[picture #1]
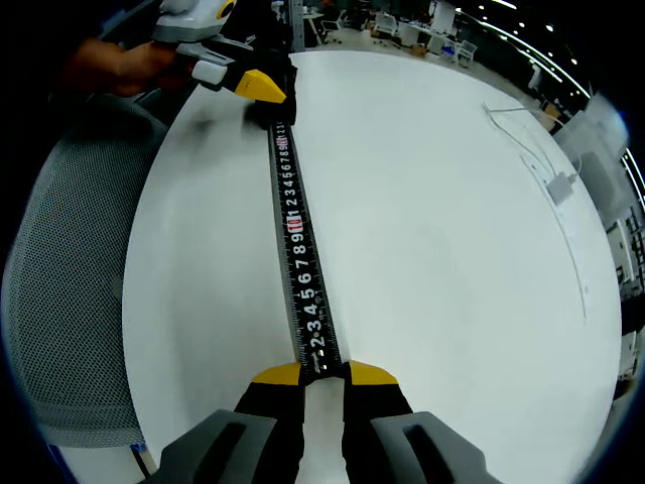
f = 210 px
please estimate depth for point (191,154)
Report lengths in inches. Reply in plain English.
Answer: Approximately 7.3 inches.
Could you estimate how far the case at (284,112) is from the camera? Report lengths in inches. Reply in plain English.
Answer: That's 7.3 inches.
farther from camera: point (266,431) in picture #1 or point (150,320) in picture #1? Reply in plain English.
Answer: Farther: point (150,320) in picture #1
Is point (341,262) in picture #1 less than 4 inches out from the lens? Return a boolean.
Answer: false
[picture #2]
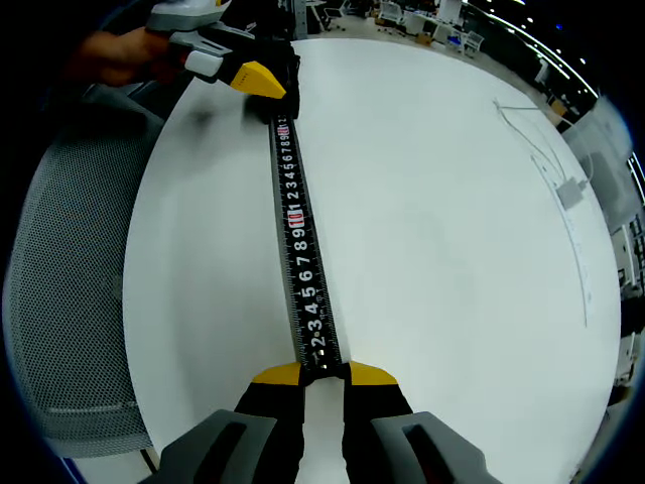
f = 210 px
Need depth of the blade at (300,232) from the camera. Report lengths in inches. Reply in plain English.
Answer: It's 5.1 inches away.
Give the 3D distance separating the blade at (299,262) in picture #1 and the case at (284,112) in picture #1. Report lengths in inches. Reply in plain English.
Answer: About 6.6 inches, straight-line.
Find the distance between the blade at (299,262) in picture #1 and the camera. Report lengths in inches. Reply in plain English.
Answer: The camera is 4.9 inches from the blade at (299,262) in picture #1.
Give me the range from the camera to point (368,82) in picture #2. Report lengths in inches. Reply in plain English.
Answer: Point (368,82) in picture #2 sits about 7.8 inches away.
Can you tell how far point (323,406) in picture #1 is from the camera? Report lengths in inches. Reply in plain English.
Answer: Maybe 4.4 inches.
